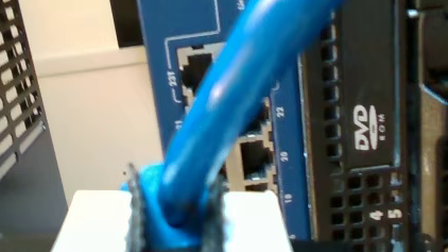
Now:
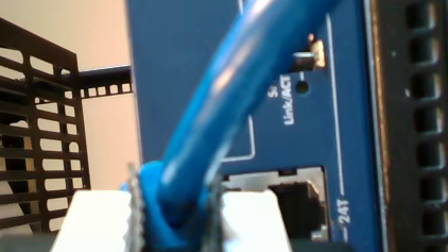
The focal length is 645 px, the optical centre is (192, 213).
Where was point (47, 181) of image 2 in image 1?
out of view
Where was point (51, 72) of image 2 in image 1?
out of view
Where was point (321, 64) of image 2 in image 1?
out of view
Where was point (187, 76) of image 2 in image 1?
out of view
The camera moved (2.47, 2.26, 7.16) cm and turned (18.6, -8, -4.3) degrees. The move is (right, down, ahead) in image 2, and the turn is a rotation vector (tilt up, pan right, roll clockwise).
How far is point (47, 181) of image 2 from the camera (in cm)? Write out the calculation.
Match in image 1: out of view, so can't triangulate
Depth ≈ 47.4 cm
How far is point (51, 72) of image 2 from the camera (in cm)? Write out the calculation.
Match in image 1: out of view, so can't triangulate
Depth ≈ 52.0 cm
